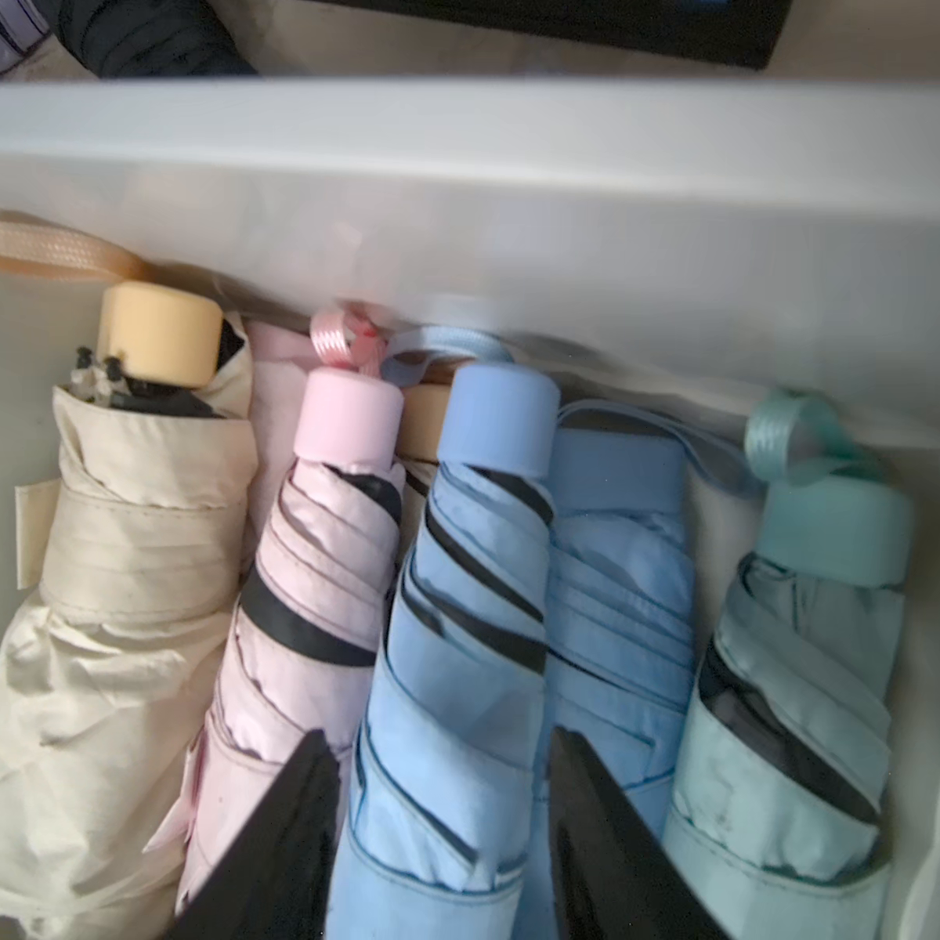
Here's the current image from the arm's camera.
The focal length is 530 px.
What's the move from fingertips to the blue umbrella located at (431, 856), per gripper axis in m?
The blue umbrella located at (431, 856) is 0.003 m to the left, 0.034 m down and 0.005 m forward.
